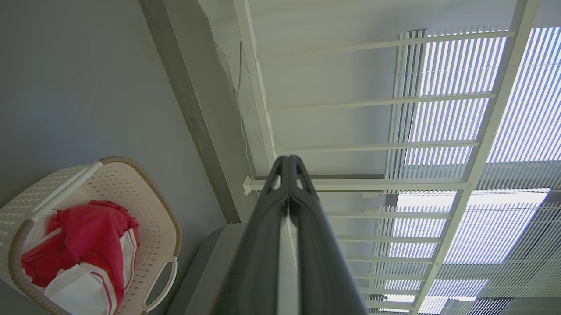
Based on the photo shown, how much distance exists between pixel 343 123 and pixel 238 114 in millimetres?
509

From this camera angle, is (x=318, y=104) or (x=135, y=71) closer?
(x=135, y=71)

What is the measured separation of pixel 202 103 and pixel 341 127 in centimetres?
65.2

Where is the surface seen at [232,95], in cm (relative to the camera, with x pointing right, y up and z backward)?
(-21.5, 25.2, -98.0)

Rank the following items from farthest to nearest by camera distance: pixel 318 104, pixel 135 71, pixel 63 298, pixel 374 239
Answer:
1. pixel 374 239
2. pixel 318 104
3. pixel 135 71
4. pixel 63 298

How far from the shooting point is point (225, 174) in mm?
874

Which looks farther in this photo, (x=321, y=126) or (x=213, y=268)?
(x=321, y=126)

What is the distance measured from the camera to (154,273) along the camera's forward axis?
0.443 m

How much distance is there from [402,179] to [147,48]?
108.2 cm

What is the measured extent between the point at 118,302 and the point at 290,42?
94.1 cm

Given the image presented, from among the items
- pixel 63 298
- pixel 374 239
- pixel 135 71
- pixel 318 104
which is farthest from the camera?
pixel 374 239

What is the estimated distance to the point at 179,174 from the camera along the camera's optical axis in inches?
27.97

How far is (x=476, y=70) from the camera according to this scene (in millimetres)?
761

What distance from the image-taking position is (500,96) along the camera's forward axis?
663 millimetres

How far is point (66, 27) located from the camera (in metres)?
0.394

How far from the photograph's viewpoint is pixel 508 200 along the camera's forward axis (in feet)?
3.329

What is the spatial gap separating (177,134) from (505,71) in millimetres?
1070

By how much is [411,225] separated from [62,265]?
1.302 m

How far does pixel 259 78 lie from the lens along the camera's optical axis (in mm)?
772

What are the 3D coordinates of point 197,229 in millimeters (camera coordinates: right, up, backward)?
(-305, -297, -793)

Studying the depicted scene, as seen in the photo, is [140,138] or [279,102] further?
[279,102]

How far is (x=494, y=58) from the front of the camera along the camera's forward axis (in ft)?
2.384

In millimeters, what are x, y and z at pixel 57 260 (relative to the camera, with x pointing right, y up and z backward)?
(-375, -188, -336)
